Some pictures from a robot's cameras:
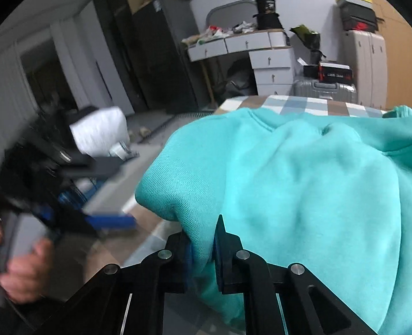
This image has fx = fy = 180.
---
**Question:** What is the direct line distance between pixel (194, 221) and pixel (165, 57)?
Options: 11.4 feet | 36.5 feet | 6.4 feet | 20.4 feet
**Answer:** 6.4 feet

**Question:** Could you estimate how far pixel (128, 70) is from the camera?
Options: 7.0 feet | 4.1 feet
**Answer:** 7.0 feet

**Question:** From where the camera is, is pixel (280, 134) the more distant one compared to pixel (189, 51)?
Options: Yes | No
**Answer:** No

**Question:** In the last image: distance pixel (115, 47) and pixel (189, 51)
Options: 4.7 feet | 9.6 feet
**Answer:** 4.7 feet

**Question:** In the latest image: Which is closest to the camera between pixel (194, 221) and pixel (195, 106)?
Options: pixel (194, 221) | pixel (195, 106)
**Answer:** pixel (194, 221)

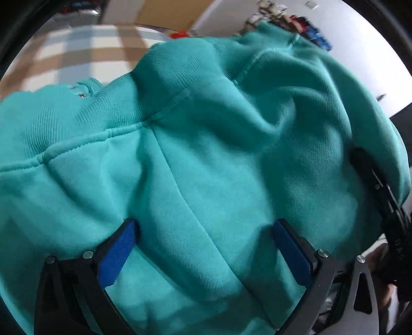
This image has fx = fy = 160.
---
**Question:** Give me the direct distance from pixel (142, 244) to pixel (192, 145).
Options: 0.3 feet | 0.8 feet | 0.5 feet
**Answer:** 0.3 feet

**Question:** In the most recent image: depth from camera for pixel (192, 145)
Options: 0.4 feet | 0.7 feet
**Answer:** 0.4 feet

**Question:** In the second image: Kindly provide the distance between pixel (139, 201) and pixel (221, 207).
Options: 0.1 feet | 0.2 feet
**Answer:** 0.2 feet

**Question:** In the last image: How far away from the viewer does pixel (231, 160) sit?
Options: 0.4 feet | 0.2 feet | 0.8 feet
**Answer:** 0.4 feet

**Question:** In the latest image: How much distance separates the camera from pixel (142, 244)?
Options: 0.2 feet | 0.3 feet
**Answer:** 0.3 feet

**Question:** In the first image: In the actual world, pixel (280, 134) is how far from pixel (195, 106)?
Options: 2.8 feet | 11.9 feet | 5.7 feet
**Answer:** 5.7 feet

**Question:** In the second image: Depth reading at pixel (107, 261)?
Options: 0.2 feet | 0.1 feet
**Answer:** 0.2 feet

